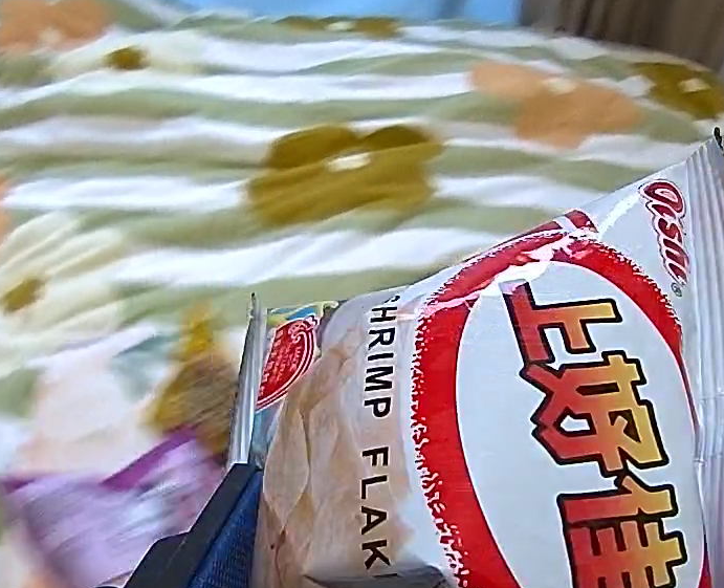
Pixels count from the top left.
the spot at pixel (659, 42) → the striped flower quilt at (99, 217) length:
138.5 centimeters.
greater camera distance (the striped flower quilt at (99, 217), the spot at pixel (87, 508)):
The striped flower quilt at (99, 217).
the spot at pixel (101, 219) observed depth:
81.3 centimeters.
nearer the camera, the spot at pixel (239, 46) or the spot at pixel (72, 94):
The spot at pixel (72, 94).
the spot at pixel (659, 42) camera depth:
144.7 centimeters.
